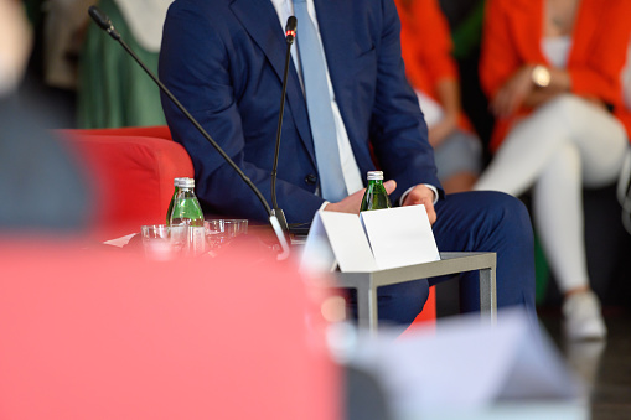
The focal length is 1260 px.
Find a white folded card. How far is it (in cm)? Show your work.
Location: (370, 240)
Endpoints: (305, 245), (433, 234)
Size in pixels = sqrt((433 - 305)^2 + (245 - 234)^2) = 128 px
Physical size ≈ 18.3 cm
Distance = focal length * physical size / size in pixels = 1260 * 18.3 / 128 = 180.1 cm
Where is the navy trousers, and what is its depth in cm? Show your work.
Location: (474, 236)
Endpoints: (379, 321), (528, 217)
Size in pixels = sqrt((528 - 379)^2 + (321 - 217)^2) = 182 px
Physical size ≈ 33.3 cm
Distance = focal length * physical size / size in pixels = 1260 * 33.3 / 182 = 230.5 cm
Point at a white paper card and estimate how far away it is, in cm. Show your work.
Location: (401, 236)
Endpoints: (361, 219), (438, 250)
Size in pixels = sqrt((438 - 361)^2 + (250 - 219)^2) = 83 px
Physical size ≈ 12.1 cm
Distance = focal length * physical size / size in pixels = 1260 * 12.1 / 83 = 183.7 cm
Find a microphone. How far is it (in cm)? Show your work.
Location: (197, 125)
Endpoints: (93, 6), (286, 257)
Size in pixels = sqrt((286 - 93)^2 + (257 - 6)^2) = 317 px
Physical size ≈ 48.2 cm
Distance = focal length * physical size / size in pixels = 1260 * 48.2 / 317 = 191.6 cm
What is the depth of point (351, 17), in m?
2.62
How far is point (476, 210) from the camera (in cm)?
234.7
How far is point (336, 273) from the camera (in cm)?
172.3
